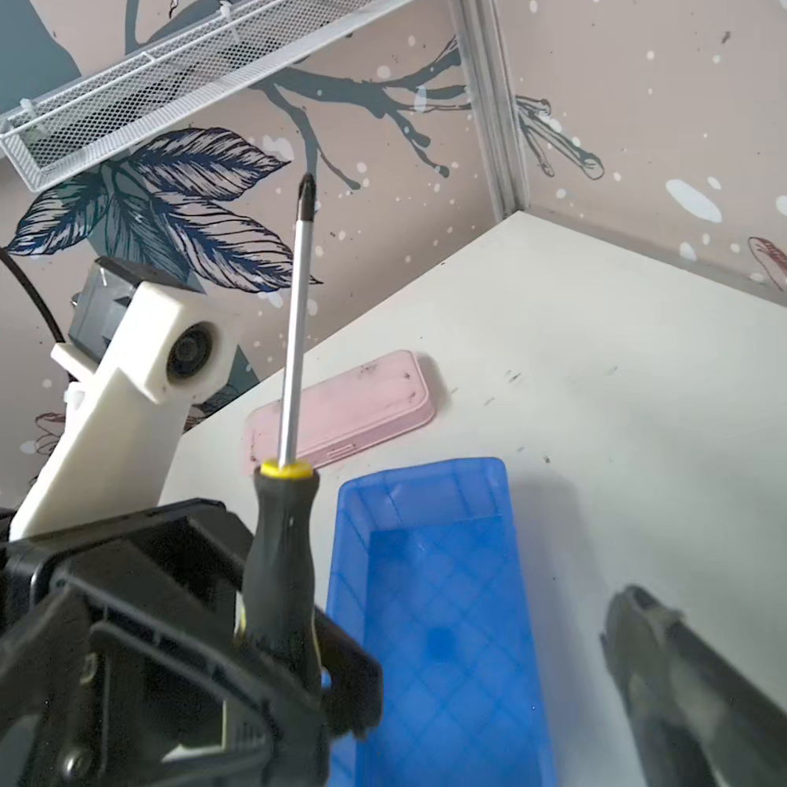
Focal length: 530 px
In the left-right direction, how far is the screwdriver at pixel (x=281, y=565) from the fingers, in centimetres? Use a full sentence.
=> To line the gripper up with the screwdriver at pixel (x=281, y=565), it needs to move 1.8 cm left.
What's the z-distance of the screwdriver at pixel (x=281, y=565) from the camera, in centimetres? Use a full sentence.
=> The screwdriver at pixel (x=281, y=565) lies at roughly 13.6 cm from the camera.
